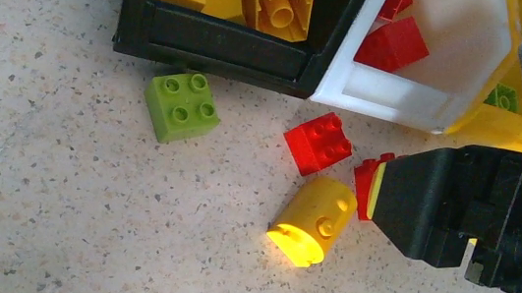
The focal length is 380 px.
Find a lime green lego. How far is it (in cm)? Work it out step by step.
Location: (180, 104)
Opposite edges: (172, 75), (190, 137)
Span in the image = √((190 − 172)² + (137 − 75)²) = 65 px
Actual span ≈ 3.4 cm
Depth = focal length × actual span / span in the image = 380 × 3.4 / 65 = 19.9 cm
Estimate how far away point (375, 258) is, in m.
0.273
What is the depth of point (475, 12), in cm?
25.9
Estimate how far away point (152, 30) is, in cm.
18.7
